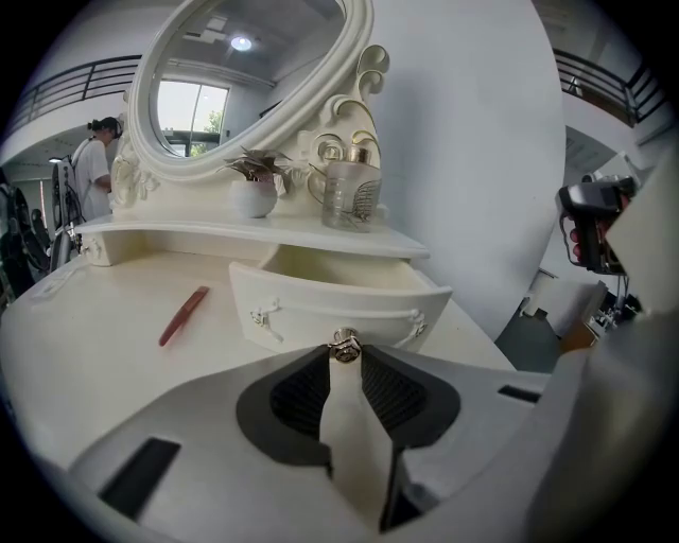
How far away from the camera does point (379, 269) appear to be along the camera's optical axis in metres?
0.178

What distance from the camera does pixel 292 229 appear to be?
15.3 cm

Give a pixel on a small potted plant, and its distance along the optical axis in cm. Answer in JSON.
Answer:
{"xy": [251, 191], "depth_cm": 15.7}

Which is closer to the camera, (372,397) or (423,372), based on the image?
(423,372)

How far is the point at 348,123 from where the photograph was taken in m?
0.200

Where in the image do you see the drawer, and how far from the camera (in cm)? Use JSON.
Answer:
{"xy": [317, 301], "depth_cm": 10.1}

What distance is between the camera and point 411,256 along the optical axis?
16.0 centimetres

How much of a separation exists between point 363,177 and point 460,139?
435 mm

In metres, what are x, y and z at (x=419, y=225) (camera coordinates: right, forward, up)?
(0.244, 0.459, 0.138)

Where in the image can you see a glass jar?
(349, 195)

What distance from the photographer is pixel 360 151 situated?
0.509 feet

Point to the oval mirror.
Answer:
[245,80]

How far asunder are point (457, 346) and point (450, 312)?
7.4 cm

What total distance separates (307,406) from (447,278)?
1.642 feet

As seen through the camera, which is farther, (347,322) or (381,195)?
(381,195)

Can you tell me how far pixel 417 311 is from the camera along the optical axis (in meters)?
0.109

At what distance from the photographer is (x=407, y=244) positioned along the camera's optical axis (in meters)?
0.171

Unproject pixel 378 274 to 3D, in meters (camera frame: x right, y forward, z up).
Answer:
(0.043, 0.180, -0.005)

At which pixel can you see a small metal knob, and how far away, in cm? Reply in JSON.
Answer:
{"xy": [343, 345], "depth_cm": 11.2}

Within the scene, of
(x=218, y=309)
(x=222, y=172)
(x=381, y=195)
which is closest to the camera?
(x=218, y=309)

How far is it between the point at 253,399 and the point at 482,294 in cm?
54.6

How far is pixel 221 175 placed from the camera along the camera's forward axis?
203 millimetres
